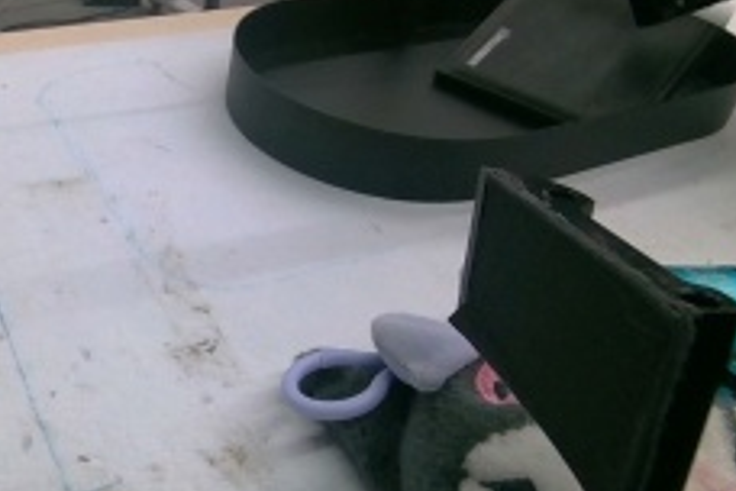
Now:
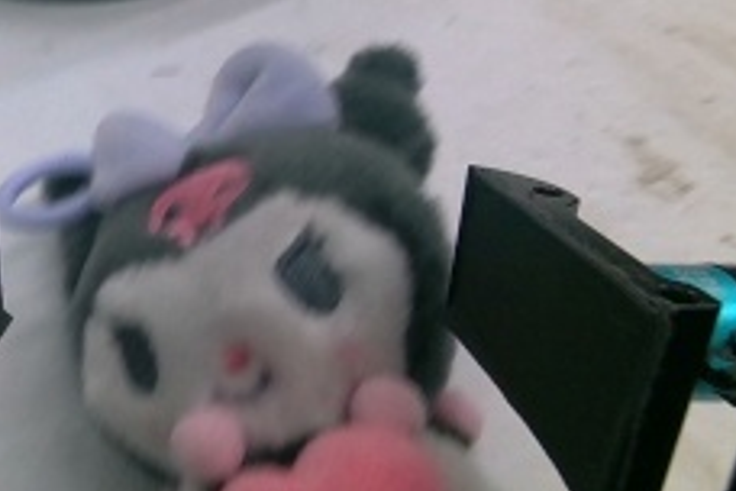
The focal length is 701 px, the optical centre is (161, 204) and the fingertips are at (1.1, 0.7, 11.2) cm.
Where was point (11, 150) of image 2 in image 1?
[368, 302]
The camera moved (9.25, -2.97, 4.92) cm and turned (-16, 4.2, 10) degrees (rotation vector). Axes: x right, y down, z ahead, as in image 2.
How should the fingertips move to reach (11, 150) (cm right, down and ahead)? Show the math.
In image 1: (368, 302)
Lens distortion: small
With the camera's turn undone = (368, 302) rotated by (16, -4.2, -10) degrees = (311, 73)
Parallax in x = 311 - 11 = 300 px
Pixels from centre = 311 - 161 = 150 px
Depth = (focal length × move right - pixels from centre × move ahead) / parallax = (701 × 9.25 - 150 × 4.92) / 300 = (6484.25 - 738) / 300 = 5746.25 / 300 = 19.2 cm
Right of the camera = (x - centre x) × depth / focal length = (11 - 161) × 19.2 / 701 = -4.1 cm
Down from the camera = (y - centre y) × depth / focal length = (150 - 204) × 19.2 / 701 = -1.5 cm
Offset = (right, down, depth) - fingertips = (-4.1, -1.5, 19.2) - (1.1, 0.7, 11.2) = (-5.2, -2.2, 8.0) cm
Would closing now pinch that exact spot? no
